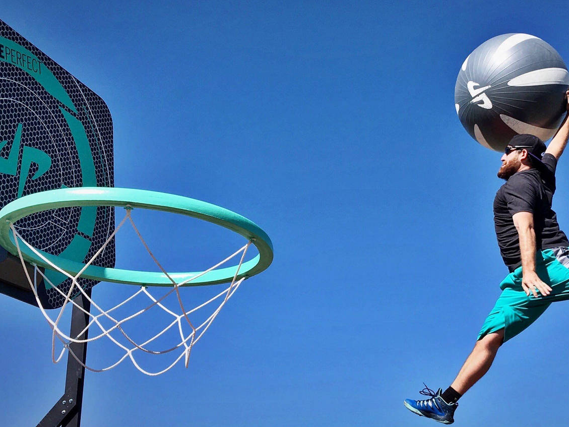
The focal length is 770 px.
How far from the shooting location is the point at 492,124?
20.2 feet

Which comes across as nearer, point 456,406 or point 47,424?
point 456,406

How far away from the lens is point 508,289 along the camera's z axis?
555cm

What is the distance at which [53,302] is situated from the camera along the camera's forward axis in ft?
23.7

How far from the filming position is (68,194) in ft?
17.9

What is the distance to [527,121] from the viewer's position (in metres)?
6.06

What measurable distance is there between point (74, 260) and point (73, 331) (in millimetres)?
812

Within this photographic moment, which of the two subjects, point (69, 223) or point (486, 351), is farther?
point (69, 223)

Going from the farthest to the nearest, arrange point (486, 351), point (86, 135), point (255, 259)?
point (86, 135) → point (255, 259) → point (486, 351)

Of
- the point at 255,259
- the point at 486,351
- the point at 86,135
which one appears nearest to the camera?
the point at 486,351

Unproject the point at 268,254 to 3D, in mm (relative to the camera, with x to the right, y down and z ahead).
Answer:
(-134, 343, 6484)

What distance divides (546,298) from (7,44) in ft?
16.9

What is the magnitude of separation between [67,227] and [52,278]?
0.56 m

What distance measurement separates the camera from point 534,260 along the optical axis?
17.2 ft

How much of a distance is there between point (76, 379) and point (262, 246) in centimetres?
254

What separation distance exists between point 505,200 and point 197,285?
2.79 metres

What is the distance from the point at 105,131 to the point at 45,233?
5.81 ft

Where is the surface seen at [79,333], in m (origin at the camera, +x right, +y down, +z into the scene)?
(-2.00, 1.17, 7.57)

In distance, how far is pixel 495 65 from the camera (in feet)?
19.8

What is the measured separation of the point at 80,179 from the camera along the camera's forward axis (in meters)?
7.74

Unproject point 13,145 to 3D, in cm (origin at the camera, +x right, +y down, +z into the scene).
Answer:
(-240, -60, 690)

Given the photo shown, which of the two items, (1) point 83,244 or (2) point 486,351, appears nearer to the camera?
(2) point 486,351

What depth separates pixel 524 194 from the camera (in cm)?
536
